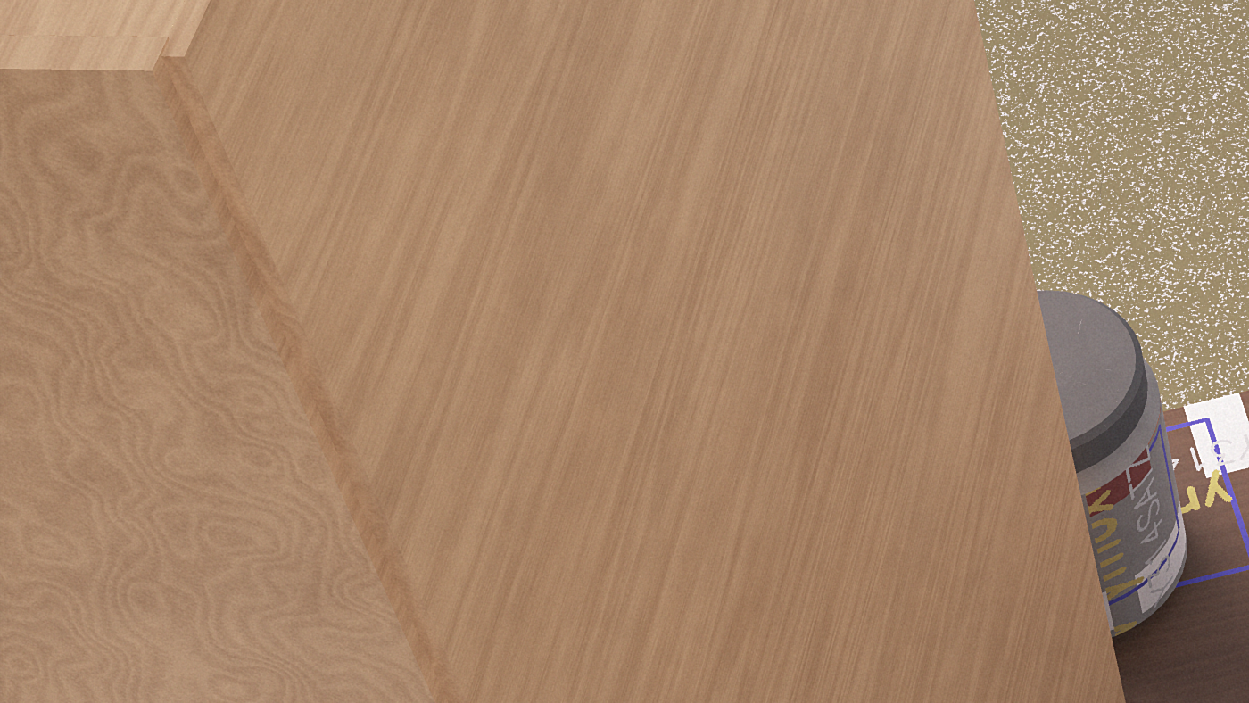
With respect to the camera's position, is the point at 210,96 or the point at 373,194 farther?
the point at 373,194

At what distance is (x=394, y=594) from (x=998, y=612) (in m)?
0.40

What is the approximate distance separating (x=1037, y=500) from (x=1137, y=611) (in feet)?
0.49

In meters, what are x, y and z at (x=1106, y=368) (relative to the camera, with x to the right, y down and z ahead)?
(0.145, 0.005, 1.082)

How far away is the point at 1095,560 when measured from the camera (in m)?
1.10

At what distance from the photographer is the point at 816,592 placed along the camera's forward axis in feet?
2.60

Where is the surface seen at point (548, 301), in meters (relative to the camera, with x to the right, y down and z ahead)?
(-0.013, -0.009, 0.628)

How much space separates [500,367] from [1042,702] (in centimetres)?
43.3

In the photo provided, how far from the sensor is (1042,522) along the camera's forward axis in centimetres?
99.8

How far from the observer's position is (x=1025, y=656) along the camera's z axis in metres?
0.98

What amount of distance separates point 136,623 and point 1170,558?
0.58 metres

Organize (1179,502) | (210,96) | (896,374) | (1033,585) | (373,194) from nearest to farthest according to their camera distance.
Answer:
(210,96), (373,194), (896,374), (1033,585), (1179,502)

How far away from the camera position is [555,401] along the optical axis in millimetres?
633

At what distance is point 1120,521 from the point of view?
109.3 centimetres

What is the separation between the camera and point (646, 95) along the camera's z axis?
0.67 metres

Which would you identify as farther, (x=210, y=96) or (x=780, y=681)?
(x=780, y=681)

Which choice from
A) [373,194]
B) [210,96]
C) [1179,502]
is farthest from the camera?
[1179,502]

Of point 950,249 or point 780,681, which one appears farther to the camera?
point 950,249

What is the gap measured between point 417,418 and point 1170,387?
5.196 ft

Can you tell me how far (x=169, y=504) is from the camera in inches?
22.48

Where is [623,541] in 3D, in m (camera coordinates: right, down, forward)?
(0.000, 0.035, 0.670)

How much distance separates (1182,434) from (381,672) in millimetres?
633

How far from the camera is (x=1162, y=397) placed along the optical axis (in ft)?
6.94
